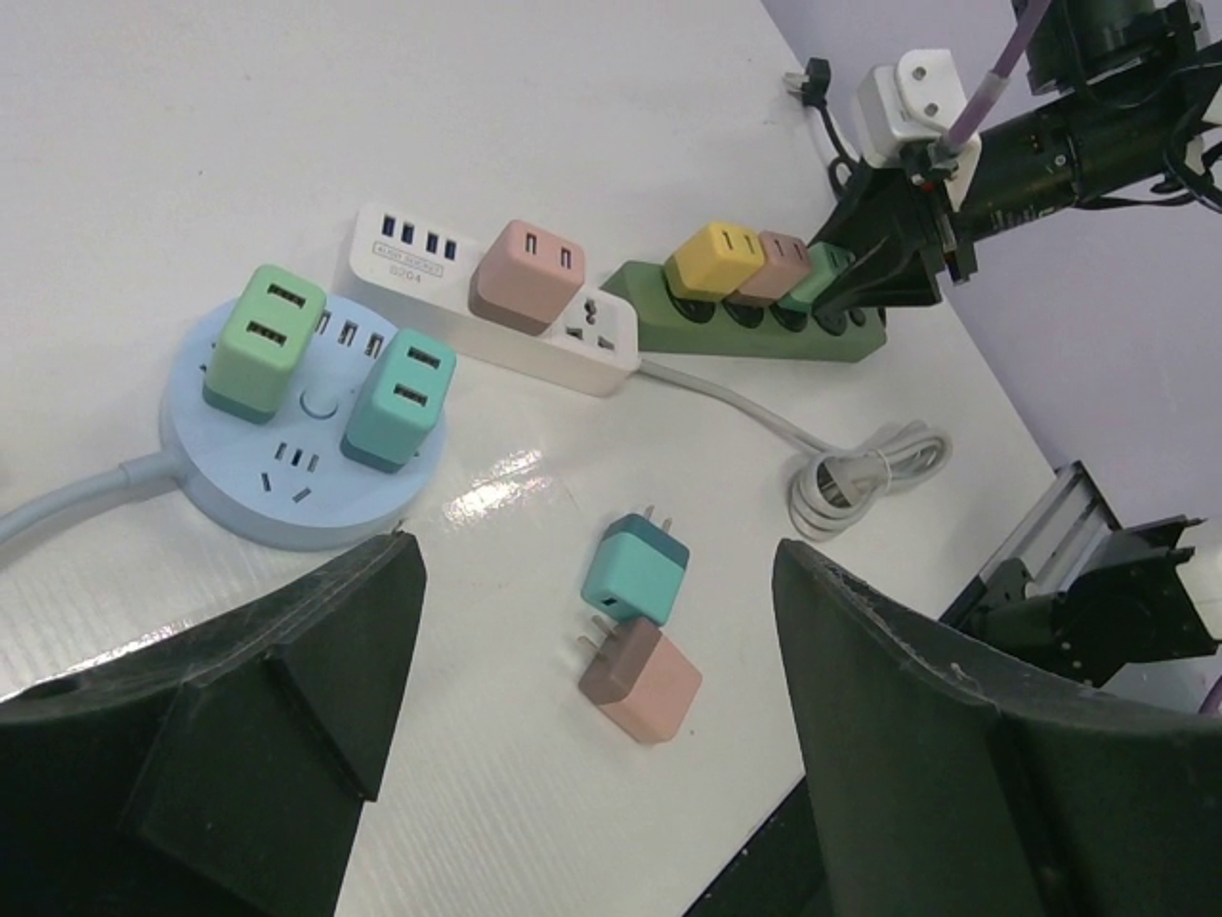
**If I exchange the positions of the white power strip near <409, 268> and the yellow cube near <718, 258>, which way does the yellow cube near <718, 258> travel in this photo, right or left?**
Left

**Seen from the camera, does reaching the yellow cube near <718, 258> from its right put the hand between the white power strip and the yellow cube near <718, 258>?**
No

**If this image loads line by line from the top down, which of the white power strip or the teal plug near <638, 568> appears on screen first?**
The white power strip

